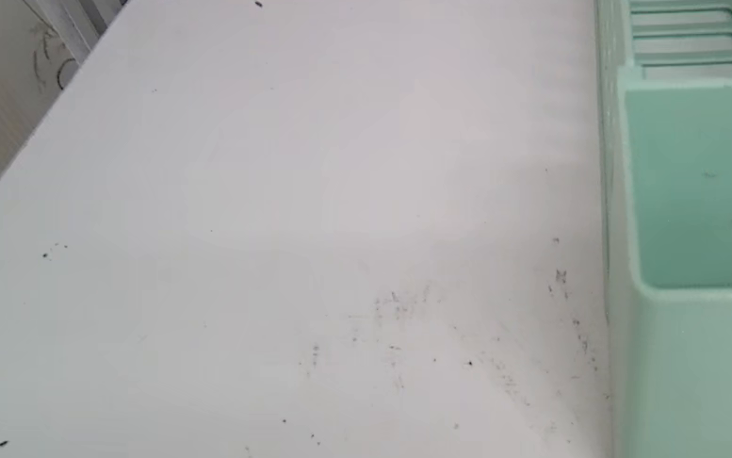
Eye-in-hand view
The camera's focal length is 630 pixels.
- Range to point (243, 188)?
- 31.1 cm
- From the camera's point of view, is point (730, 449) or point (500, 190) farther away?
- point (500, 190)
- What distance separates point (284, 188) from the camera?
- 30.2 cm
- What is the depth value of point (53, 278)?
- 30.0 cm
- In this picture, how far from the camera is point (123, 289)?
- 28.4 cm
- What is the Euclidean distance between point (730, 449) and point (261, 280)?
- 18.6 cm
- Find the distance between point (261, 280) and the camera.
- 26.7 cm
